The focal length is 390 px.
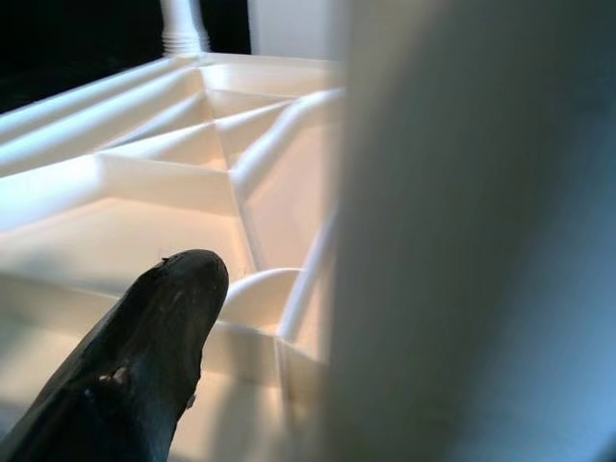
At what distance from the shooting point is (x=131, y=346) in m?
0.059

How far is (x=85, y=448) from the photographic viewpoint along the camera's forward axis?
54mm

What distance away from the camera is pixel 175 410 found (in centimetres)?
6.9

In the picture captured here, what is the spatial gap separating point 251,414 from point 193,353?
53 millimetres

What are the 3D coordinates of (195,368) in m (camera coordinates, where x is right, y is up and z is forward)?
(-0.023, -0.029, 0.079)

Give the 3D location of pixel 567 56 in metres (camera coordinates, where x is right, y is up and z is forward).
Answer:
(0.056, 0.036, 0.082)

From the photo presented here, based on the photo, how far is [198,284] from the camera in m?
0.080

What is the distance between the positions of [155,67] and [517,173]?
0.469 metres

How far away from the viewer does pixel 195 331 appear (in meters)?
0.077

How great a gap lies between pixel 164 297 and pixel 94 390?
1.9cm

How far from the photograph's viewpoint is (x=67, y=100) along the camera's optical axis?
34.6 cm

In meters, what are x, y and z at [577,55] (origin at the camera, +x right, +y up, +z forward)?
(0.057, 0.036, 0.081)

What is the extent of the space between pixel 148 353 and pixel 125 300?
0.041 ft

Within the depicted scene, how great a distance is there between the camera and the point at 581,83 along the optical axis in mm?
80

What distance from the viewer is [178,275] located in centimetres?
7.6

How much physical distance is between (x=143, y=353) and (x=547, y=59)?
9.9cm

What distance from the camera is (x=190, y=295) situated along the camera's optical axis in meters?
0.076
